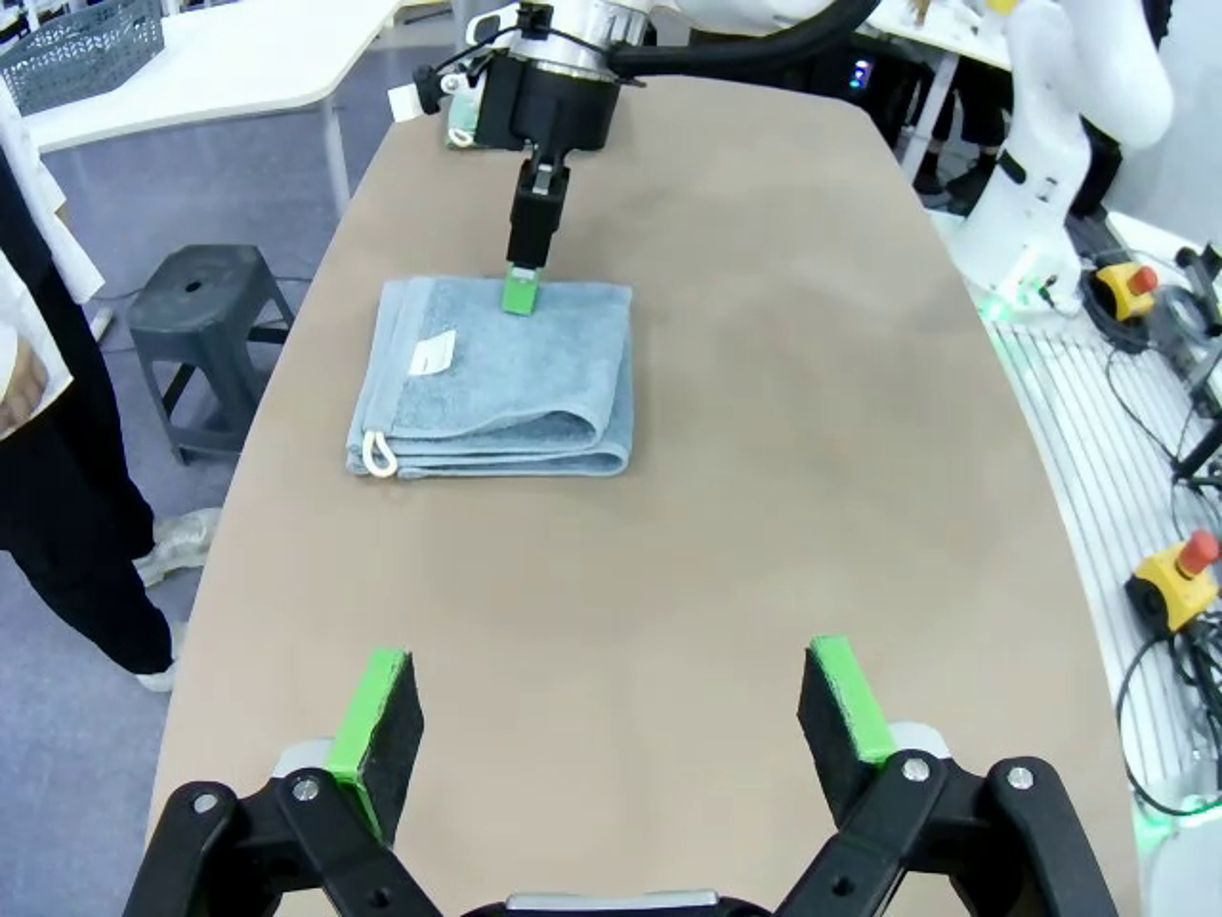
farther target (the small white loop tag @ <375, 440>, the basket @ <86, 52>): basket
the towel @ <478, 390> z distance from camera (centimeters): 46.0
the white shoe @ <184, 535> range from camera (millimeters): 1250
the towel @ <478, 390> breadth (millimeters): 189
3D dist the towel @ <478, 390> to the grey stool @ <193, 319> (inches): 39.3
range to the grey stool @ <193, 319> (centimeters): 113.3
